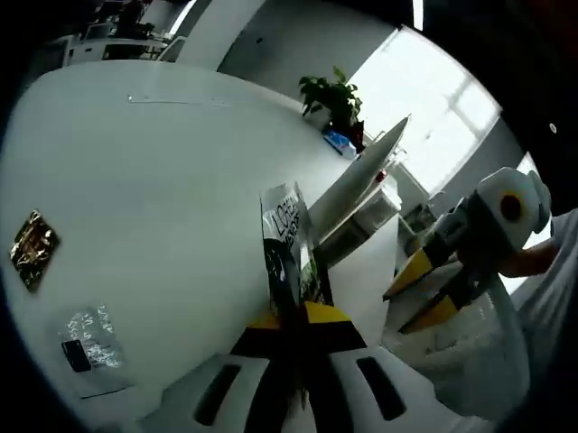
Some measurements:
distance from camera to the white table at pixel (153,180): 0.168 metres.
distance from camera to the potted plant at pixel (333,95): 0.792 metres.
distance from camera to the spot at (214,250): 0.166 metres.
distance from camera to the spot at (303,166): 0.429 metres.
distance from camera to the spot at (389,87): 1.750 metres.
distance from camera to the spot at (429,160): 1.852 metres.
